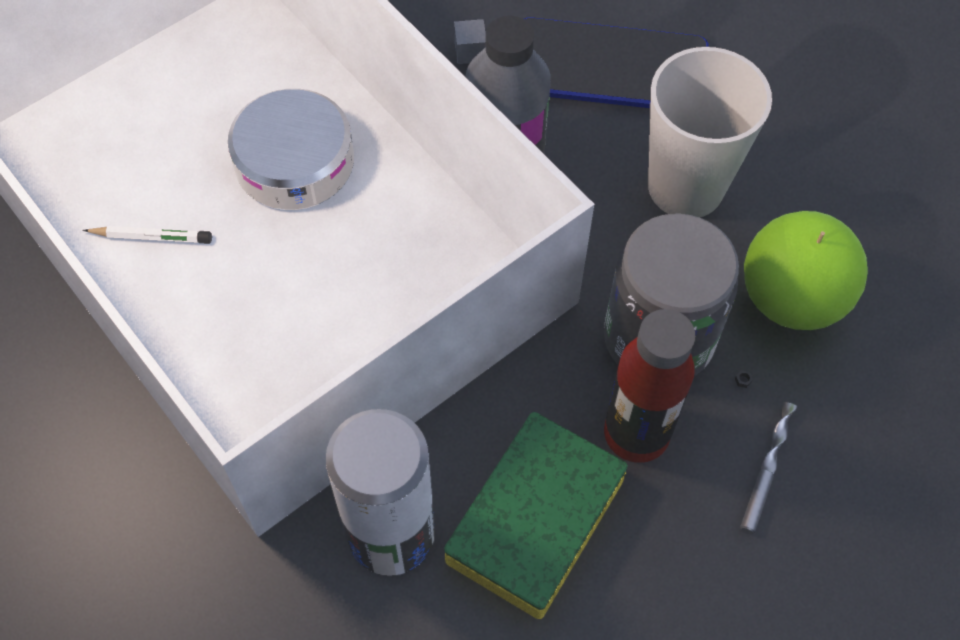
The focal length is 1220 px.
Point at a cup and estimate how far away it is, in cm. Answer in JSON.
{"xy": [704, 109], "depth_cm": 83.7}
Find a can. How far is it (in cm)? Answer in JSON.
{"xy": [383, 490], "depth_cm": 62.0}
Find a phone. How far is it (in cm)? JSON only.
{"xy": [605, 59], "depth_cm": 91.3}
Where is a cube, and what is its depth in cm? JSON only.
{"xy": [469, 39], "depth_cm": 90.3}
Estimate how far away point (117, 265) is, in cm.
83.3
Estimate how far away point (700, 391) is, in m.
0.795
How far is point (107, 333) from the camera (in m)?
0.789
